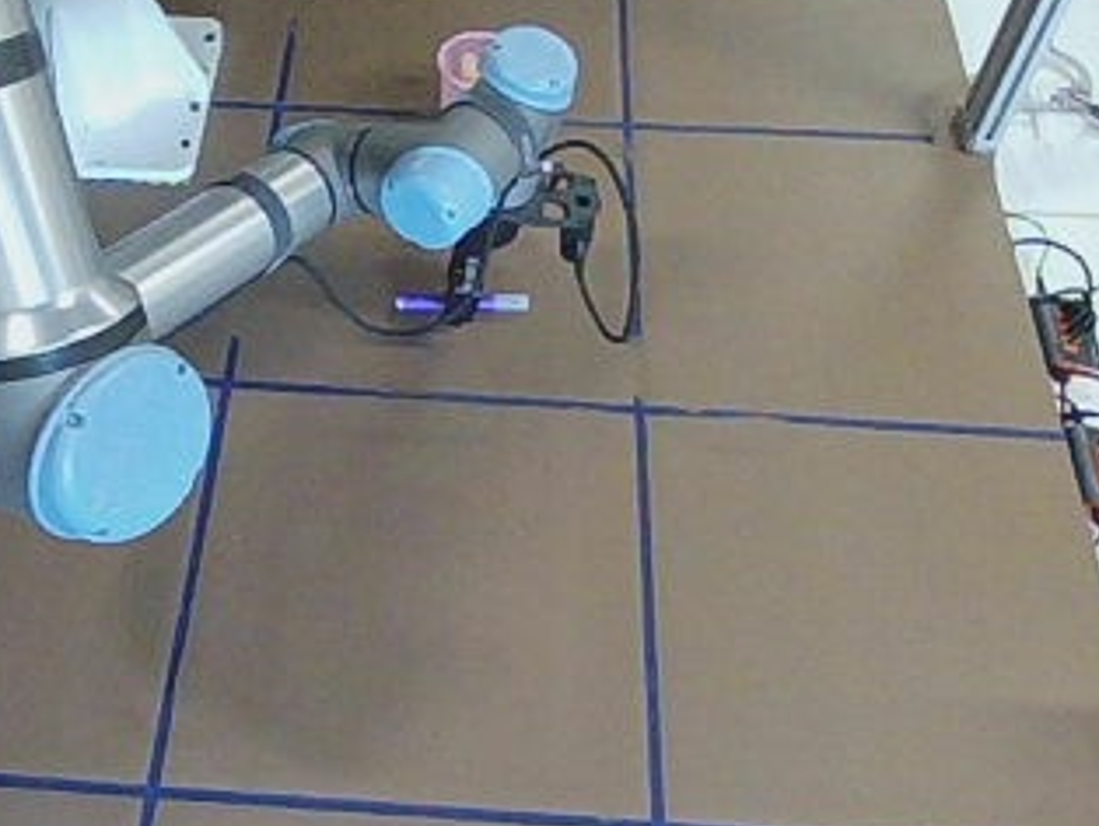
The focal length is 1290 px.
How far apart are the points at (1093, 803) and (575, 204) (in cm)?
64.4
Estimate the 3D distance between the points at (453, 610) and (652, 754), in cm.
20.3
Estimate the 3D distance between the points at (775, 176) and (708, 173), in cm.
7.2
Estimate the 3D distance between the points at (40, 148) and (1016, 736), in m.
0.88
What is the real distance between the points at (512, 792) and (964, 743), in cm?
37.0
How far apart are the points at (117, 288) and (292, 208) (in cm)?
30.4
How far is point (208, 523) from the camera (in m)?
1.16
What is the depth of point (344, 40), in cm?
155.5
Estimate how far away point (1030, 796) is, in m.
1.02
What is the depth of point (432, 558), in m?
1.15
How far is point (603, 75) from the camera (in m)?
1.51
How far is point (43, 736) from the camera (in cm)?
105.0
